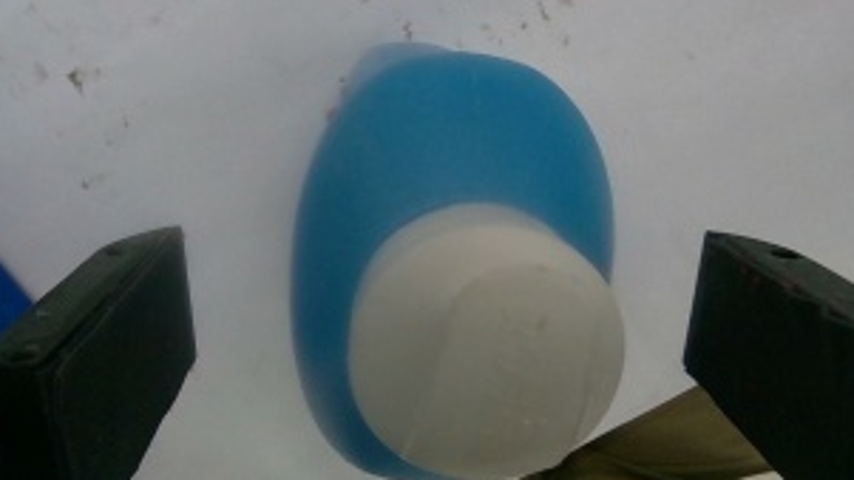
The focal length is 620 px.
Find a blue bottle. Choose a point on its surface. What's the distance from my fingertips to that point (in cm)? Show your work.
Where the fingertips would meet: pixel (429, 260), depth ≈ 11.4 cm
Blue bottle: pixel (444, 163), depth ≈ 8.4 cm
Forward = object depth - fingertip depth = 8.4 - 11.4 = -3.0 cm
Right of the fingertips ≈ 0.0 cm
Down from the fingertips ≈ -1.5 cm
Total distance = √(forward² + right² + down²) = √((-3.0)² + 0.0² + (-1.5)²) = 3.4 cm
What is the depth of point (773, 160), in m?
0.265
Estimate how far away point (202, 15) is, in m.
0.236
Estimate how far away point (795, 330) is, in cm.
7.5
